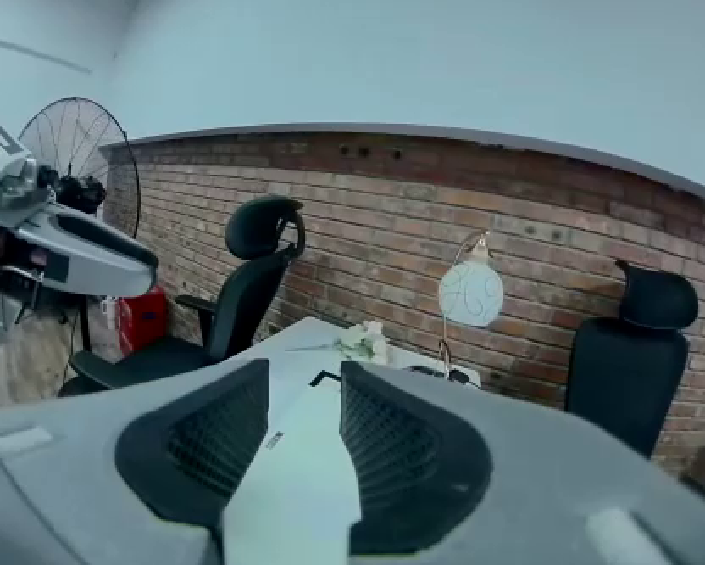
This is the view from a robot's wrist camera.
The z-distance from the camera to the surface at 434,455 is 7 centimeters.
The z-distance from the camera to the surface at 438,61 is 56 centimeters.
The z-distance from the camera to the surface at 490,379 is 79 centimeters.
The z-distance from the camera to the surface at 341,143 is 83 centimeters.
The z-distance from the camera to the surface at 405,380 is 10 centimeters.
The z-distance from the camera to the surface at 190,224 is 116 centimeters.
